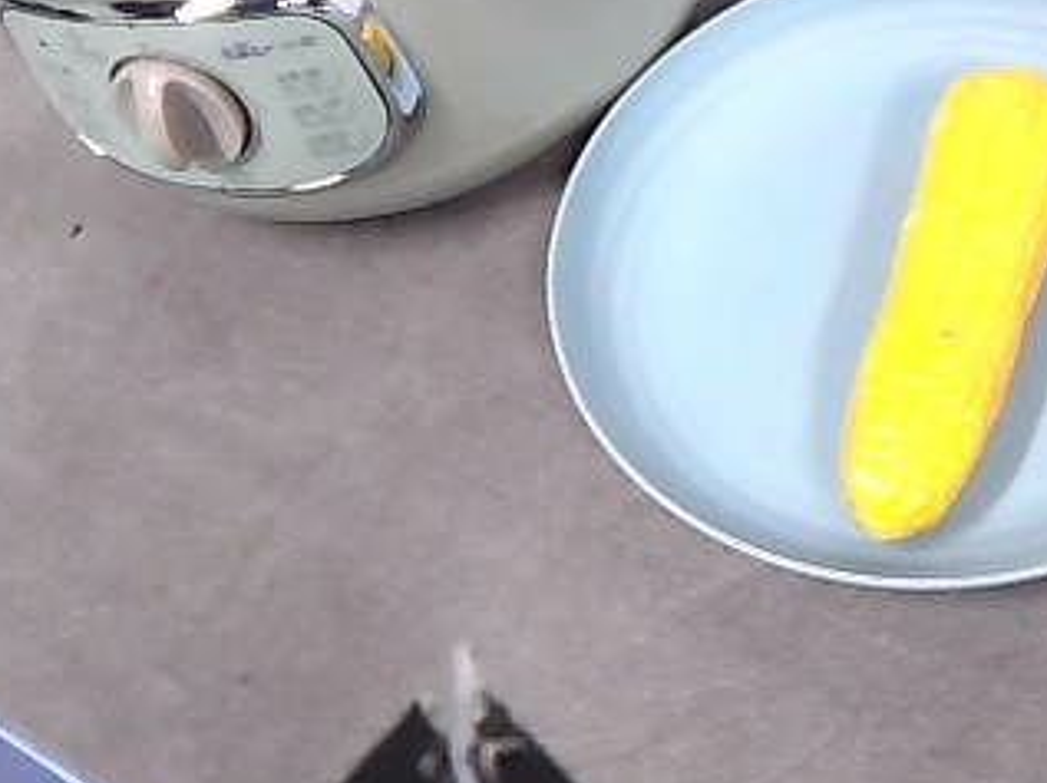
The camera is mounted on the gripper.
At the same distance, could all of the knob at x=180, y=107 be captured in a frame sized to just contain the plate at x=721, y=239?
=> yes
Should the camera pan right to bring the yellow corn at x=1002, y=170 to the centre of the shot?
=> yes
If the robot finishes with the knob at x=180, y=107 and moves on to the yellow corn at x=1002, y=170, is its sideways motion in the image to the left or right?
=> right
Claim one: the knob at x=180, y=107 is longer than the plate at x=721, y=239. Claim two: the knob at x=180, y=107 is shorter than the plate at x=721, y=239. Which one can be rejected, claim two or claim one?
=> claim one
